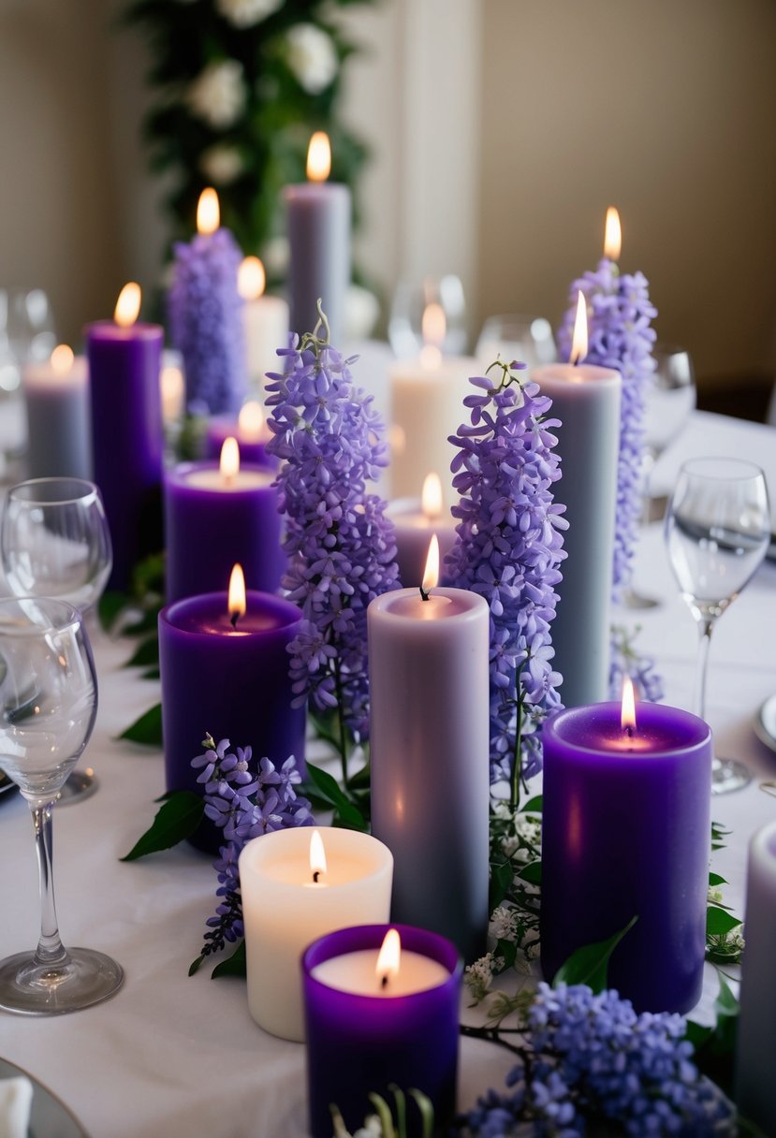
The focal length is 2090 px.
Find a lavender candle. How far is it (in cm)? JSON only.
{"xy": [431, 754], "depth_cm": 110.0}
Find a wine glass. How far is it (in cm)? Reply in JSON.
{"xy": [716, 557], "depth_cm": 133.3}
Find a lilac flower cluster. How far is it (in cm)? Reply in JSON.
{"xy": [511, 556], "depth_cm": 114.9}
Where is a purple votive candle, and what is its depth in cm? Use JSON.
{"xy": [629, 847], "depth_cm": 106.3}
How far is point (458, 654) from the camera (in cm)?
108.9
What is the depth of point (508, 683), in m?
1.170
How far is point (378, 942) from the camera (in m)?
1.020
